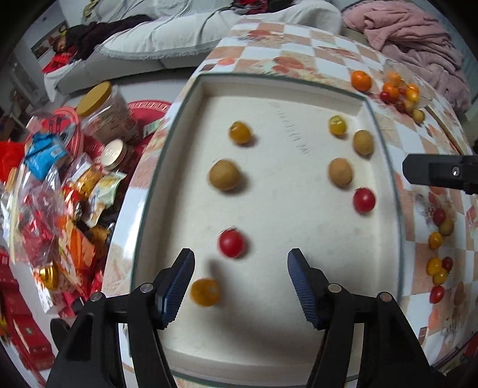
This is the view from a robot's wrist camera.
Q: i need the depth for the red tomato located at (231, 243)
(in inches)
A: Approximately 5.0in.
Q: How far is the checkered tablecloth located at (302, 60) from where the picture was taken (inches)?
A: I'd estimate 9.4in.
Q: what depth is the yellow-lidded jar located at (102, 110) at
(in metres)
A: 0.280m.
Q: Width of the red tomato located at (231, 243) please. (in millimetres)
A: 20mm wide.
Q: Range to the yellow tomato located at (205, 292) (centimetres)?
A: It's roughly 11.5cm from the lens.
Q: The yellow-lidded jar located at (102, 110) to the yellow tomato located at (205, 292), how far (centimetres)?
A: Approximately 42.0cm.
